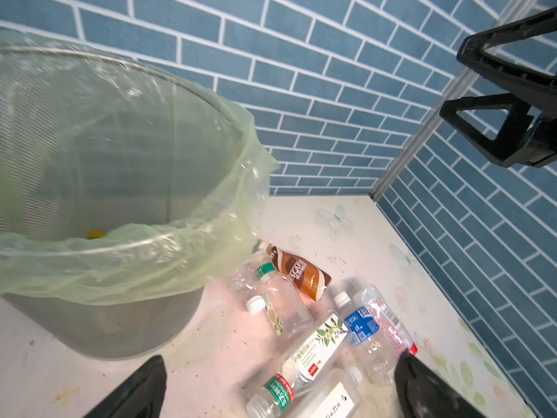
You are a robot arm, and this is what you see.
The point at x=180, y=361 has a depth from the camera of 13.4 in.
In the real scene, the point at x=518, y=403 and the point at x=288, y=201 are separated by 27.4 in, point to point.
The point at x=9, y=53 has a depth from the camera of 9.3 in.
